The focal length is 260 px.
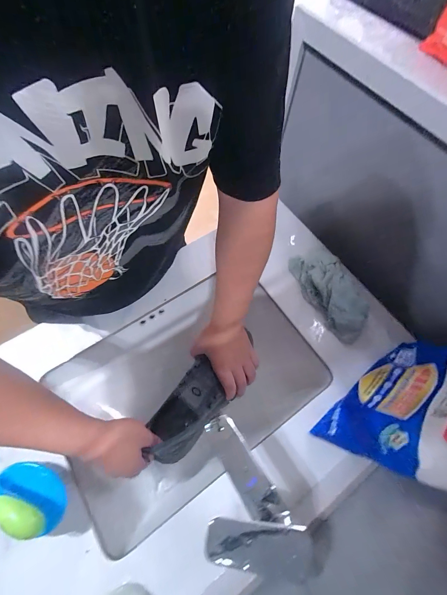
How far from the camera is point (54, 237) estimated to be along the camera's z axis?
0.233 metres

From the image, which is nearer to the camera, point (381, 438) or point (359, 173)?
point (381, 438)

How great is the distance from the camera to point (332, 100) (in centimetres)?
58.9

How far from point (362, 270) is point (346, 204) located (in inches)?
6.32

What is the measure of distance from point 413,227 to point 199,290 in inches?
15.94

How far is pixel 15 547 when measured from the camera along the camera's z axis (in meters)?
0.350

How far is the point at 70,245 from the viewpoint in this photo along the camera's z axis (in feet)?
0.825

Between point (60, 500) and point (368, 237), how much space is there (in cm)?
70.7

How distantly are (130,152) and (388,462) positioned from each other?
1.387 ft

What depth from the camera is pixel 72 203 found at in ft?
0.748

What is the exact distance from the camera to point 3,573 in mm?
339

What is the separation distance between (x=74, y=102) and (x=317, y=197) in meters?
0.637

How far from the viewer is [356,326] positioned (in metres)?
0.469

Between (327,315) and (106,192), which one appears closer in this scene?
(106,192)

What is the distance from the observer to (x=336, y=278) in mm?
484

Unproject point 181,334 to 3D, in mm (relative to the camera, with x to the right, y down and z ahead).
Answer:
(-96, 84, 585)

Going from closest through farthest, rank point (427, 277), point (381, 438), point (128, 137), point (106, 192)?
point (128, 137), point (106, 192), point (381, 438), point (427, 277)

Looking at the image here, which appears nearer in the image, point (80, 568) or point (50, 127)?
point (50, 127)

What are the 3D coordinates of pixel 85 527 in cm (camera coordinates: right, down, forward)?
(-19.4, 32.3, 36.0)

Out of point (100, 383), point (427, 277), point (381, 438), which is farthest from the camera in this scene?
point (100, 383)

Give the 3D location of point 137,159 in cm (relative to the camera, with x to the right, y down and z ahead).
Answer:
(-7.2, -11.4, 21.2)

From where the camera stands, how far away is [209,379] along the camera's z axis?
43.3cm

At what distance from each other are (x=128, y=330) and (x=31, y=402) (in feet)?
0.748
